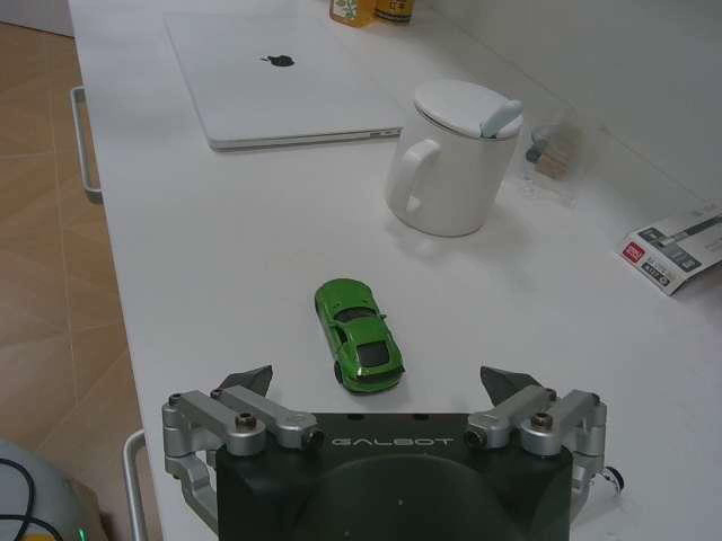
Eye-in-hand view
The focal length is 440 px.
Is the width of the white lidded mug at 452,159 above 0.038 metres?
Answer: yes
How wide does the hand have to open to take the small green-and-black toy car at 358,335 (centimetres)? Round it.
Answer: 4 centimetres
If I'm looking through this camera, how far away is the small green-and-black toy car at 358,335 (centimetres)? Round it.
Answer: 26 centimetres
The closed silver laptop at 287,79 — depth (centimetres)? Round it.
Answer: 49 centimetres
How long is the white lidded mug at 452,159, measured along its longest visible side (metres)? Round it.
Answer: 0.12 metres
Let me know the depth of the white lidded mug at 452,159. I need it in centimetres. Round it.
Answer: 31 centimetres
